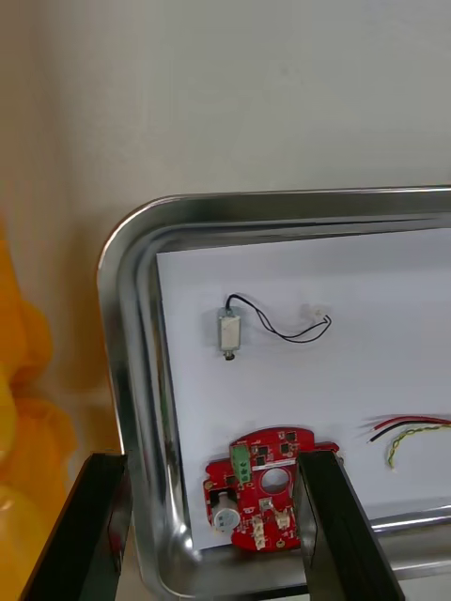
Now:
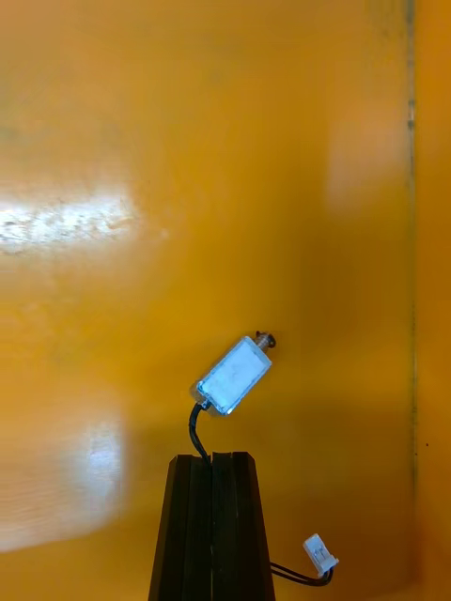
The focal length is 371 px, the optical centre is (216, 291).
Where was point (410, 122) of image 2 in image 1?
out of view
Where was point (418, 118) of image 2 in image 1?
out of view
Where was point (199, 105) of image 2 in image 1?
out of view
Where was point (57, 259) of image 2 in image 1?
out of view
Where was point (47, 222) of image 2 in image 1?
out of view
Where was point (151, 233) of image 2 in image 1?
out of view
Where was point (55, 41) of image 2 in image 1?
out of view
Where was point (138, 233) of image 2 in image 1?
out of view
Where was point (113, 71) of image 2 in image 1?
out of view
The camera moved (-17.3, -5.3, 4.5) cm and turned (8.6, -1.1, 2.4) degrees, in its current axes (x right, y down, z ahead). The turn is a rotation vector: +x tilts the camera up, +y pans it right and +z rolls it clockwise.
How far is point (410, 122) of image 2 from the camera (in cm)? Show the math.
Same point in image 1: out of view, so can't triangulate
Depth by eye ≈ 11.1 cm
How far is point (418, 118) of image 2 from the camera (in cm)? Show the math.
Same point in image 1: out of view, so can't triangulate
Depth by eye ≈ 11.0 cm
